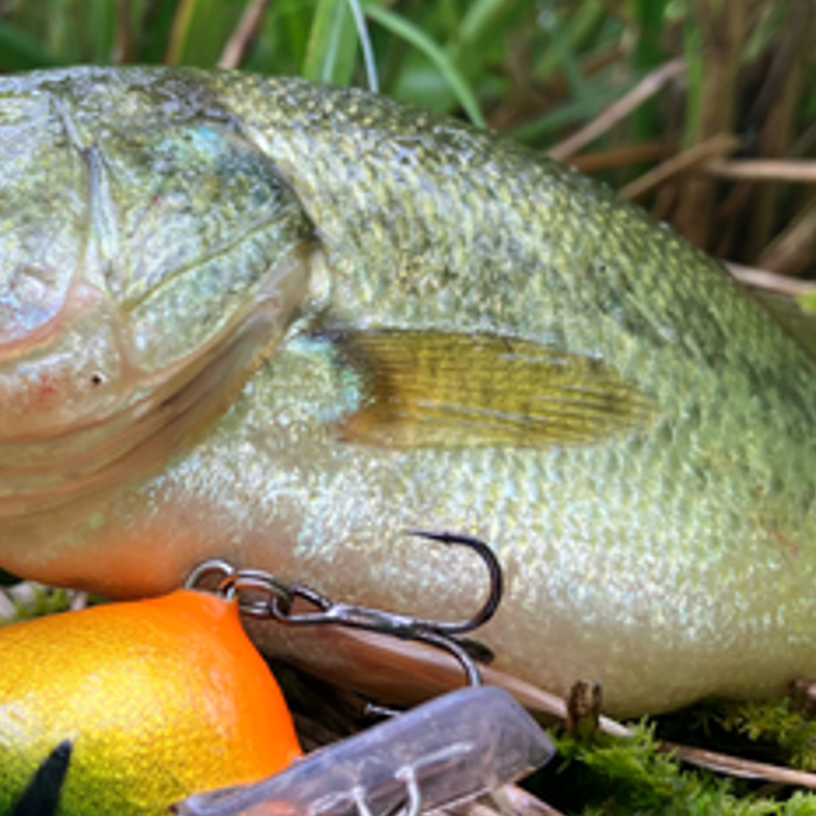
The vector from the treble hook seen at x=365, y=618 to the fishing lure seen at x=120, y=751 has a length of 0.031 m.
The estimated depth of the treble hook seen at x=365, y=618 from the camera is 0.157 m.
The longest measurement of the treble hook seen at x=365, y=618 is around 0.032 m.
